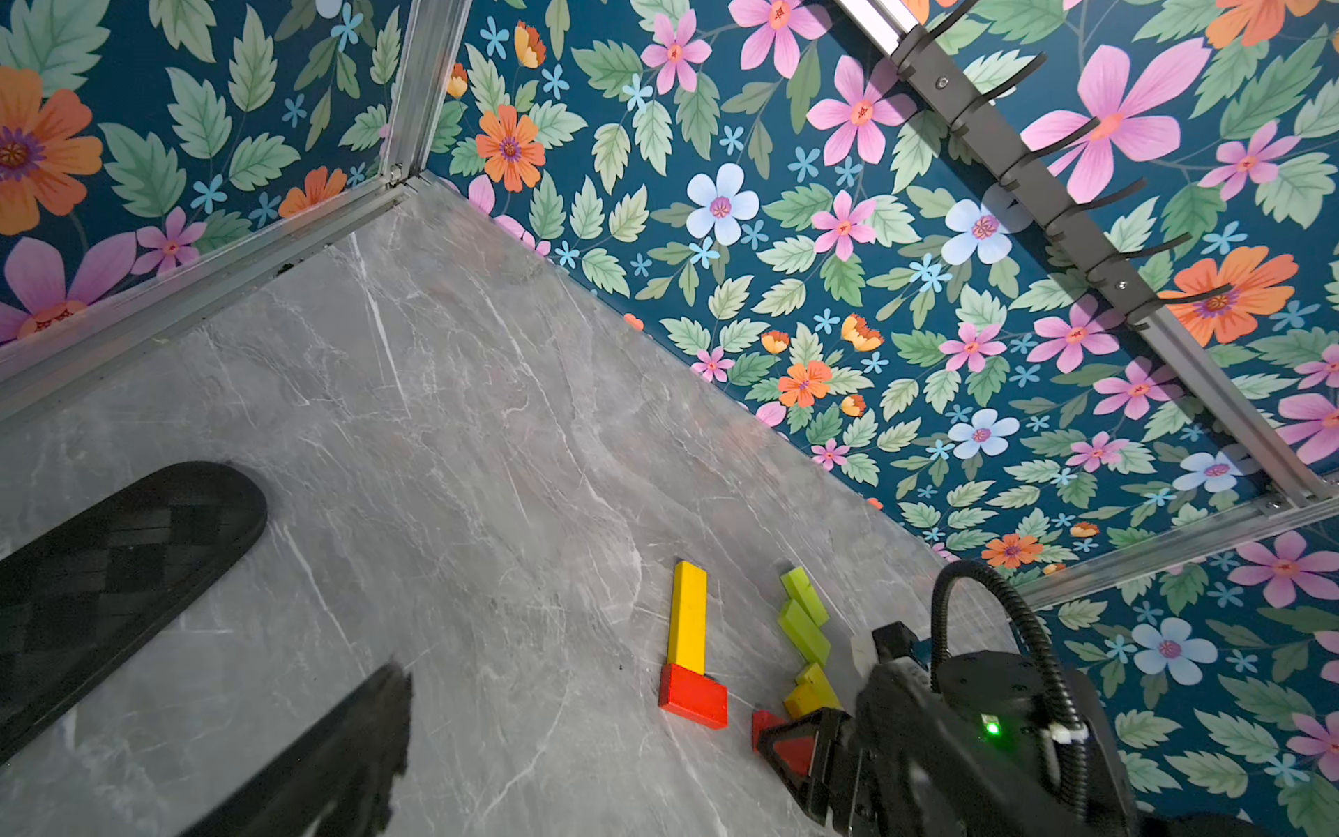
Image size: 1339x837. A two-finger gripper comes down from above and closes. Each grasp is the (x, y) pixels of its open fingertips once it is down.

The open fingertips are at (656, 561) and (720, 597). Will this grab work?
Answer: No

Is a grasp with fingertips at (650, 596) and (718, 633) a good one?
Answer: Yes

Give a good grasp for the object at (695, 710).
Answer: [[660, 626], [707, 646]]

